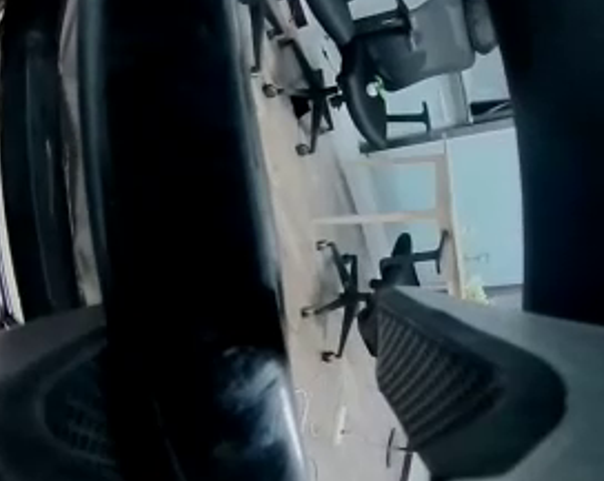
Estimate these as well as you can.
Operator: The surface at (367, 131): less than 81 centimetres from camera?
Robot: no
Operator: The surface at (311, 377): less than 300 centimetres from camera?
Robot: yes
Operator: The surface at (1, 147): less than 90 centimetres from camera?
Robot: yes
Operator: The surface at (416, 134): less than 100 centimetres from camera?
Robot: no
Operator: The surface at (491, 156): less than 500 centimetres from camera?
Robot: yes
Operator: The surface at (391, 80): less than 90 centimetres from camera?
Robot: no
